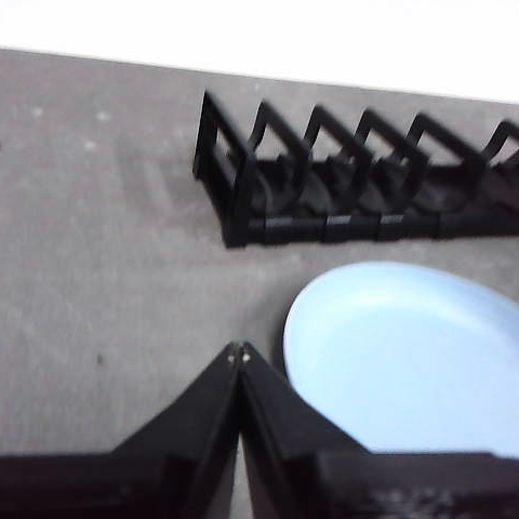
<question>Which is closer to the gripper's jaws: the blue plate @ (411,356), or the black plate rack @ (351,195)?</question>
<answer>the blue plate</answer>
